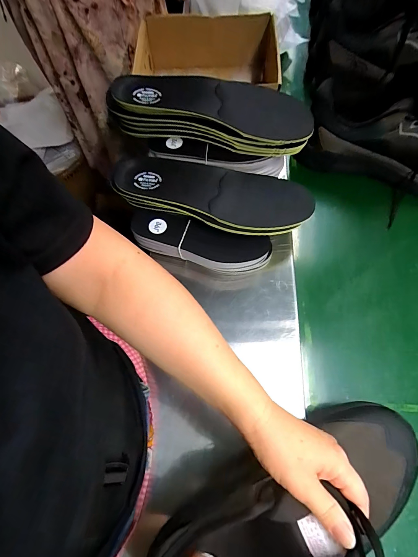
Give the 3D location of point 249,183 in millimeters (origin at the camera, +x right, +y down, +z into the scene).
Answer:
(62, -144, 456)

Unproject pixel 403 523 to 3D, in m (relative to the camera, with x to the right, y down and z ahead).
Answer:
(0.237, 0.299, 0.365)

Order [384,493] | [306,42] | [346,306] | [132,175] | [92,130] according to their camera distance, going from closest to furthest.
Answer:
[384,493] → [132,175] → [346,306] → [306,42] → [92,130]

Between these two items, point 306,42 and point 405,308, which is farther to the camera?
point 306,42

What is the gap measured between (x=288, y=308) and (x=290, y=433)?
23.2cm

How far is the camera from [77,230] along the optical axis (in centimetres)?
21.7

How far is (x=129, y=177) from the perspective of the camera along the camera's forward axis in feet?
1.449

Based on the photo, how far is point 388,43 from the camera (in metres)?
0.574

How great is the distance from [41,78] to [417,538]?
113.8 cm

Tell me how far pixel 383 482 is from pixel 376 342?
208 millimetres

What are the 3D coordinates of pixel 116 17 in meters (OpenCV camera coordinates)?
(-0.198, -0.556, 0.640)

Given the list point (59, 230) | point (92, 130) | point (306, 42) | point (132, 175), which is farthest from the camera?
point (92, 130)

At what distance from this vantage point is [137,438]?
306 mm

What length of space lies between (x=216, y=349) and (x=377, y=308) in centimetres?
35.5

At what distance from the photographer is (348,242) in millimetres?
539

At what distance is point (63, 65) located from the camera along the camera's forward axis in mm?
689

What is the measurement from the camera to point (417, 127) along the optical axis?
0.463 m

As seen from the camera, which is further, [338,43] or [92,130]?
[92,130]

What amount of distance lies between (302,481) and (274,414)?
0.164 ft

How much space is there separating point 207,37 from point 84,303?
1.952 ft

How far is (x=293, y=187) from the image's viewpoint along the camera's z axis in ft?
1.480

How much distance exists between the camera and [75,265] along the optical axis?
23.5 centimetres

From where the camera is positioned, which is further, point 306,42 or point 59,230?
point 306,42
